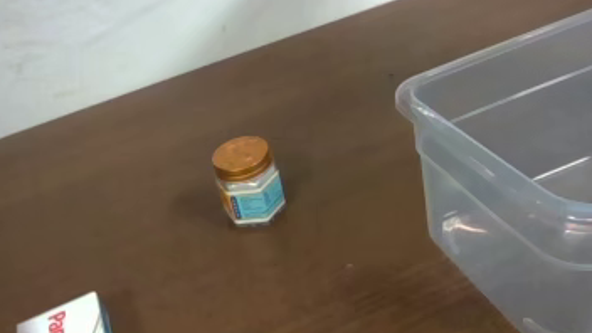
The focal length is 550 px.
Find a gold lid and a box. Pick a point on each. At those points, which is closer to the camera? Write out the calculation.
Gold lid: pixel (241, 157), depth ≈ 36.8 cm
Box: pixel (587, 123), depth ≈ 32.8 cm
Compare the depths: 32.8 < 36.8
Answer: box
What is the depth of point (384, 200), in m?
0.368
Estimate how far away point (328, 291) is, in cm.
31.8
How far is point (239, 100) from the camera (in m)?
0.537
